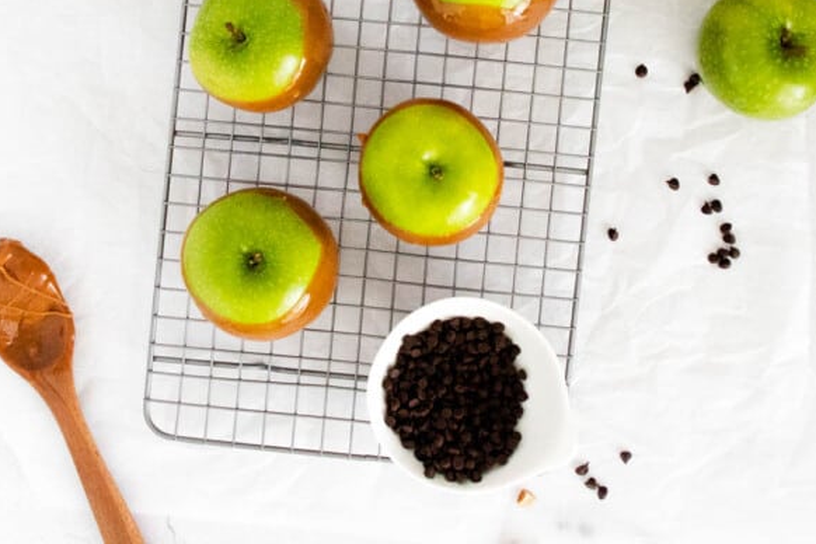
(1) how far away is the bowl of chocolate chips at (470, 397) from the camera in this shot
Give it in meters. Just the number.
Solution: 0.754
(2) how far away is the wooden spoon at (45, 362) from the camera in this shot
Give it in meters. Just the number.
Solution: 0.816
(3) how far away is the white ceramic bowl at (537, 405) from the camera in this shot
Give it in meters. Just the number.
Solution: 0.746
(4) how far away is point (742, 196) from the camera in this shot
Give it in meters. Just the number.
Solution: 0.825
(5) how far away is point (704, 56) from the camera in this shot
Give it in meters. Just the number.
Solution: 0.803
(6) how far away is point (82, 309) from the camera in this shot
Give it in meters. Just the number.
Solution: 0.831
